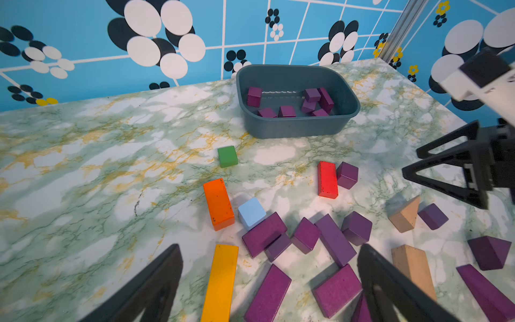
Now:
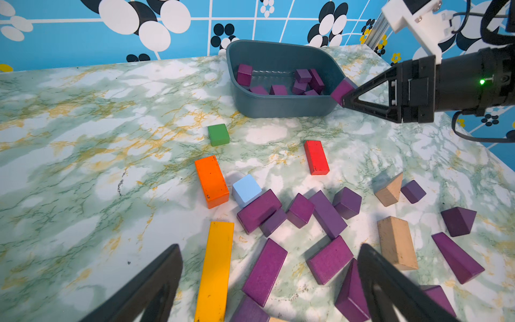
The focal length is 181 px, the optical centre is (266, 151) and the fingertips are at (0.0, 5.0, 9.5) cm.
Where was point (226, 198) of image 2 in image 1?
[232, 221]
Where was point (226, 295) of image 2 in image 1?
[228, 320]
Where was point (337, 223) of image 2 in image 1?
[345, 251]
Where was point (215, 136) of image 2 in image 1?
[223, 158]
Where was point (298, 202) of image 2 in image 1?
[304, 227]
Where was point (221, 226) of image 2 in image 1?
[226, 249]
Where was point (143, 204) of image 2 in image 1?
[155, 224]
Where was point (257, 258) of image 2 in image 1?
[260, 284]
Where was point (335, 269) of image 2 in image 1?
[342, 301]
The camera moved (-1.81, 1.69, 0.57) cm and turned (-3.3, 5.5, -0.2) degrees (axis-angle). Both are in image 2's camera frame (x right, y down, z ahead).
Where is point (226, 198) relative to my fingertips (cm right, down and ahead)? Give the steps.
Match in image 1: (232, 221)
Lens distortion: small, but non-square pixels can throw off triangulation
Depth by eye: about 24.8 cm
Right of the camera: about -5.4 cm
Down from the camera: about 6.1 cm
From the fingertips = (right, down, depth) - fingertips = (-5.4, 6.1, 24.8) - (0.0, 5.0, 9.5) = (-5.4, 1.1, 15.3) cm
Between the fingers? no
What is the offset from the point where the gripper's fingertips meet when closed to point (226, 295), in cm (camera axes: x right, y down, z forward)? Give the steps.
Match in image 1: (228, 320)
Lens distortion: small
Corrected for the turn = (228, 320) rotated by (3.3, -5.5, 0.2) degrees = (211, 305)
Parallax in x = 211 - 226 = -15 px
Pixels from centre = 211 - 266 = -55 px
Depth = (focal length * move right - pixels from centre * move ahead) / parallax = (181 * (-1.81) - (-55) * 0.57) / (-15) = (-327.61 - (-31.35)) / (-15) = -296.26 / (-15) = 19.8 cm
Right of the camera: about -4.4 cm
Down from the camera: about 14.8 cm
From the fingertips = (right, down, depth) - fingertips = (-4.4, 14.8, 19.8) - (0.0, 5.0, 9.5) = (-4.4, 9.8, 10.3) cm
Between the fingers? no
